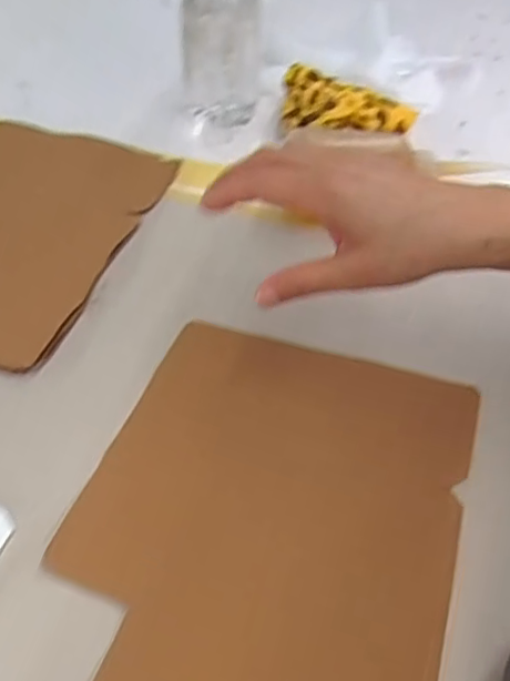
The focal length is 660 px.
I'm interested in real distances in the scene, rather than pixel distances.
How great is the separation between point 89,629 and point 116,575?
29 mm

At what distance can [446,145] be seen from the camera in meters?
0.601

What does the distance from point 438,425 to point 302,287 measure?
0.385 feet

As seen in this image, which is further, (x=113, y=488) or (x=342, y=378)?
(x=342, y=378)

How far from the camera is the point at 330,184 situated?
1.140ft

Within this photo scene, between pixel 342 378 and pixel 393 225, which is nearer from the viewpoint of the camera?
pixel 393 225

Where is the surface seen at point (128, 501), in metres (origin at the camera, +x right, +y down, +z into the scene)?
(-0.071, 0.090, 0.365)

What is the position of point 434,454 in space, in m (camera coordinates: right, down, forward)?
(0.103, 0.065, 0.382)

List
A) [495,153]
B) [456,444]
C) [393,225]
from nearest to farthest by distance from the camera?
1. [393,225]
2. [456,444]
3. [495,153]

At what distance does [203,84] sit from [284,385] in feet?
1.056

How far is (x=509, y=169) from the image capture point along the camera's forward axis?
0.548m

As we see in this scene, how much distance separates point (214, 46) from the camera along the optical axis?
571mm

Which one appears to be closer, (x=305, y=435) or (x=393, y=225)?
(x=393, y=225)

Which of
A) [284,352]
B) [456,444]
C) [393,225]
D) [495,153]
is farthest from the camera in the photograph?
[495,153]

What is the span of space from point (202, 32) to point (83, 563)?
451 mm

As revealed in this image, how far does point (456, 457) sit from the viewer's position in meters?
0.379

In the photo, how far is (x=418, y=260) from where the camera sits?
0.350 metres

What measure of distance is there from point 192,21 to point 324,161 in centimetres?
29.5

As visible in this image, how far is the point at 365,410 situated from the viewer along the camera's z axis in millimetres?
405

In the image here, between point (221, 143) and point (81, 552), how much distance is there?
1.300ft

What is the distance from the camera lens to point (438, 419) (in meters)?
0.396

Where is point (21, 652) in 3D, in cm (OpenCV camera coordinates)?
(-11.0, 14.7, 30.6)

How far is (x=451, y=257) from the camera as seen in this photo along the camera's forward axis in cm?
34.9
